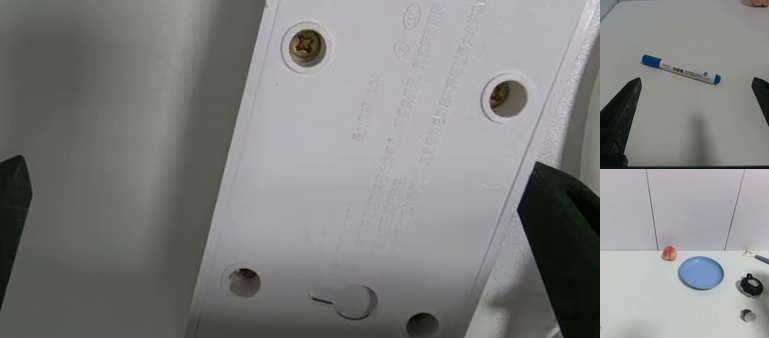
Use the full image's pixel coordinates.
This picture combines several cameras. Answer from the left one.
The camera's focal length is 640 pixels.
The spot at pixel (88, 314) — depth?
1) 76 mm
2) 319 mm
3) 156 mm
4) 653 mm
3) 156 mm

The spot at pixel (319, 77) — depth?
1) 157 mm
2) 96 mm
2) 96 mm

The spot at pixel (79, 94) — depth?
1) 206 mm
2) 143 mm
2) 143 mm

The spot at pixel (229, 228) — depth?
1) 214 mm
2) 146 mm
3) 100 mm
3) 100 mm

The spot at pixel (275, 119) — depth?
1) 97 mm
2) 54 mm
1) 97 mm

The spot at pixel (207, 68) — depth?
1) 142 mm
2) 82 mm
1) 142 mm

